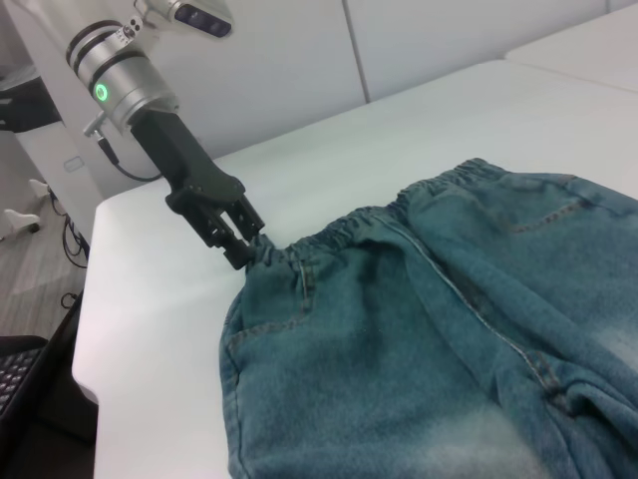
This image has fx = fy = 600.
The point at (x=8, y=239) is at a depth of 277 centimeters.
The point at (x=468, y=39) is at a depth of 86 centimeters.
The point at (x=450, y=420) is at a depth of 34 centimeters.
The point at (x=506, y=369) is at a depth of 34 centimeters.
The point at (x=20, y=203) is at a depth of 286 centimeters.
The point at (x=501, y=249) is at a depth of 44 centimeters.
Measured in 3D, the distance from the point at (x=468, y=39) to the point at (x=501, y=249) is 51 centimeters.
